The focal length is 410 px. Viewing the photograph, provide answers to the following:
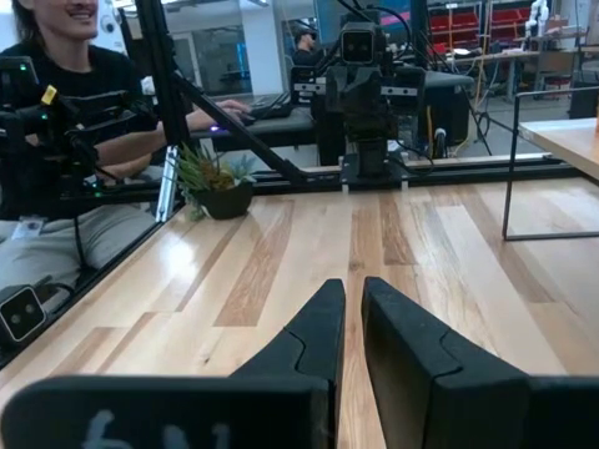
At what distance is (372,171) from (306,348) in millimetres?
694

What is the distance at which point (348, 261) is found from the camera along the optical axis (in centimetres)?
50.6

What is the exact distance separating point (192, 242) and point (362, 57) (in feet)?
1.183

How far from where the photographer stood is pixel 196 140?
751 millimetres

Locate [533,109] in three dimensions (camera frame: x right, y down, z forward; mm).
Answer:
(2593, -1279, 4358)

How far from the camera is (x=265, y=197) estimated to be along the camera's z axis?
776mm

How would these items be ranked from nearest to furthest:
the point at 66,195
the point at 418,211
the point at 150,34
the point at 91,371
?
the point at 91,371, the point at 418,211, the point at 150,34, the point at 66,195

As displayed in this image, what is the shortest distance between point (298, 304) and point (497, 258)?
0.789 ft

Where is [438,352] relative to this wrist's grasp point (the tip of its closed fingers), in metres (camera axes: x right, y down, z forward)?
(0.008, 0.002, -0.044)

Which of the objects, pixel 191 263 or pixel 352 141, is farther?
pixel 352 141

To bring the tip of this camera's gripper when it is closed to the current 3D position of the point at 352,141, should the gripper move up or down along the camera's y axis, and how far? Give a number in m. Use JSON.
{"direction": "up", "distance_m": 0.168}

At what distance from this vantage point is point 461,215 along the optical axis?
0.596 m

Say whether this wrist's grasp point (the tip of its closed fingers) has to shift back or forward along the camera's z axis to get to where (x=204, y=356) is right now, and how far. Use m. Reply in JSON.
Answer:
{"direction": "forward", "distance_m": 0.262}

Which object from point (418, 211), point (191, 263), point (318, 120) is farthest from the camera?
point (318, 120)

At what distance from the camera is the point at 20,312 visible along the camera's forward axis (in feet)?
1.345

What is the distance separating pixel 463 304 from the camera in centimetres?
39.4

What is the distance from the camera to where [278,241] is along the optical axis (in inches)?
22.87

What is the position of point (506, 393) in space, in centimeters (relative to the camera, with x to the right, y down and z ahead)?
(2.1, 1.8, 4.1)

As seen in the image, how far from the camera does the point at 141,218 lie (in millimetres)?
735

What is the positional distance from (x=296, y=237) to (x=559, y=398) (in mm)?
555

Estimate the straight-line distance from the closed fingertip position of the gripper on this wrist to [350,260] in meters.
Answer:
0.404

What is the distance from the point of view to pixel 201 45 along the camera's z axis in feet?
14.647

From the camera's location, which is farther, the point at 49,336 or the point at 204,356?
the point at 49,336

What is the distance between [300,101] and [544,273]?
0.386m

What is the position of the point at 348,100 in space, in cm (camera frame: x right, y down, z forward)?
(6.4, -15.9, 51.7)

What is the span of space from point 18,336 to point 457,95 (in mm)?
1084

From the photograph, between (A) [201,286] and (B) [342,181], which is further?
(B) [342,181]
